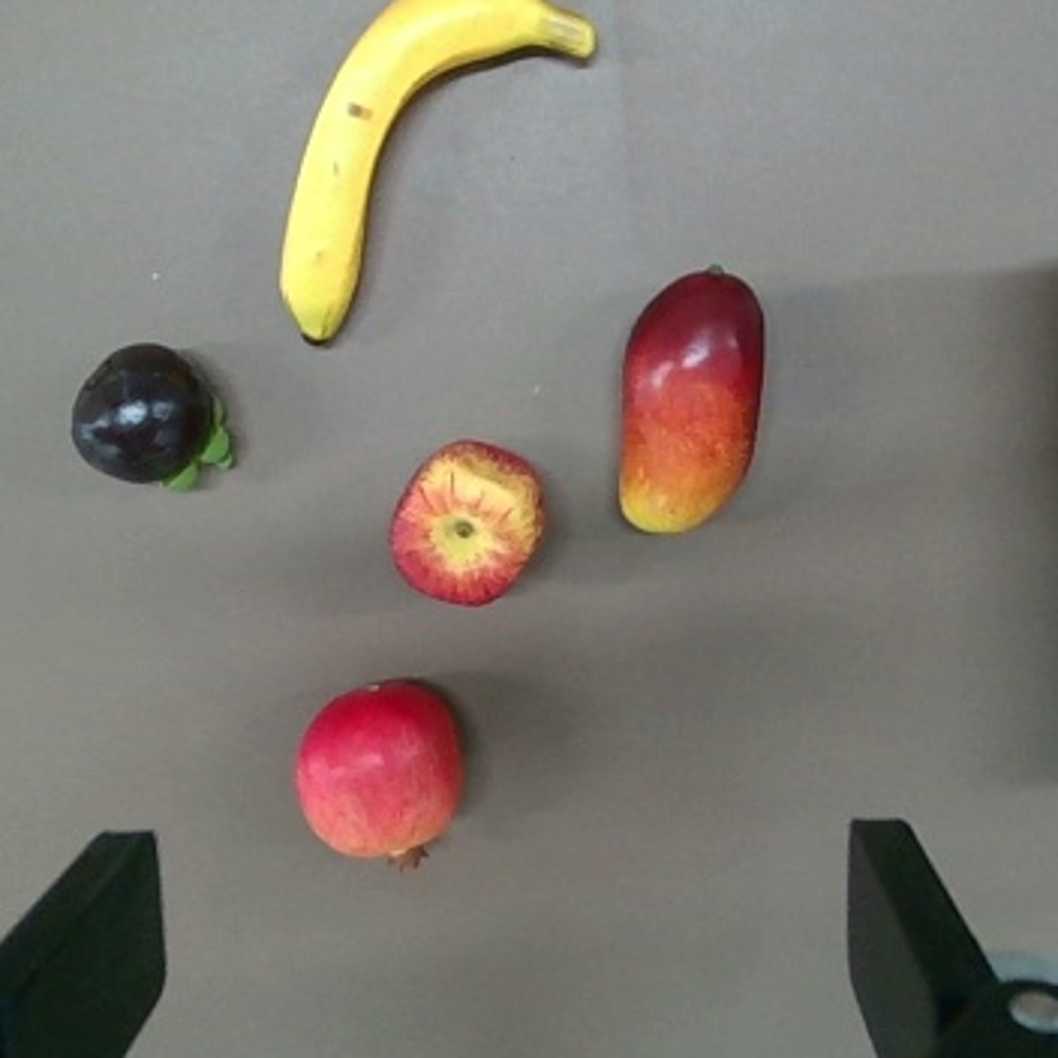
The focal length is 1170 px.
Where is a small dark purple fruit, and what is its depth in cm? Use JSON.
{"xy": [145, 425], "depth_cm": 51.0}
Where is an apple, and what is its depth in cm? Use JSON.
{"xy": [467, 530], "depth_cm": 51.0}
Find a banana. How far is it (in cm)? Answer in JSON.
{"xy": [446, 22], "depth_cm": 50.2}
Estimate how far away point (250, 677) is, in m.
0.579
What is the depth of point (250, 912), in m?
0.598
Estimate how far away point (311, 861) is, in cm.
59.5
